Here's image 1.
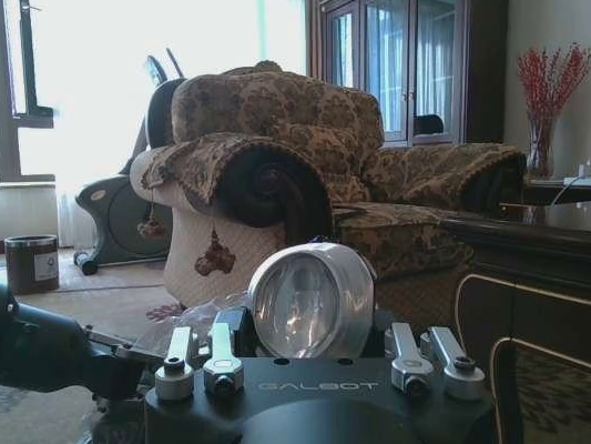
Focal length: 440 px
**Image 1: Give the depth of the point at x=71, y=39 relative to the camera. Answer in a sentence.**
It's about 320 cm away.

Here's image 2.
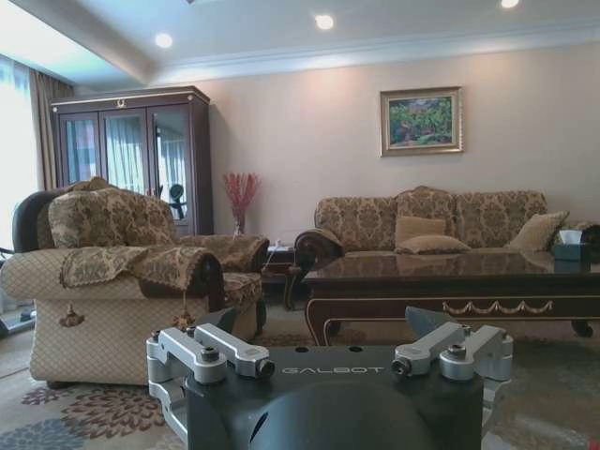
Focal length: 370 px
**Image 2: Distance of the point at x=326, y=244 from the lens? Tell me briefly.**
Looks like 301 cm.

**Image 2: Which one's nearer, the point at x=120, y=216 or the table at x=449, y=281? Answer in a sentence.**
The table at x=449, y=281 is closest.

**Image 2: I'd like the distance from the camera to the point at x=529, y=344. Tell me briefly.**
Roughly 217 cm.

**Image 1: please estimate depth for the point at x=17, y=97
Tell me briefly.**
About 312 cm.

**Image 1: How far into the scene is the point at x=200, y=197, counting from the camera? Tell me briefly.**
About 107 cm from the camera.

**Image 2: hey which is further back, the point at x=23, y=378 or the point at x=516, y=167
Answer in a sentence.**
The point at x=516, y=167 is the more distant one.

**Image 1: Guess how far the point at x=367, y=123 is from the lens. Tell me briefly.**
Close to 204 cm.

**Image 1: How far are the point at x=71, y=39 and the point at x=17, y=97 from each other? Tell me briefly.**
Around 59 cm.

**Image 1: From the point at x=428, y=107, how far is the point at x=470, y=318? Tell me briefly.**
~261 cm

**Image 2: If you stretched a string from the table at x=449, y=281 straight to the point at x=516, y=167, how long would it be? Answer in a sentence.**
I get 265 cm.

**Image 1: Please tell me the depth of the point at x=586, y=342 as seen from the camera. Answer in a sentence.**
That's 65 cm.

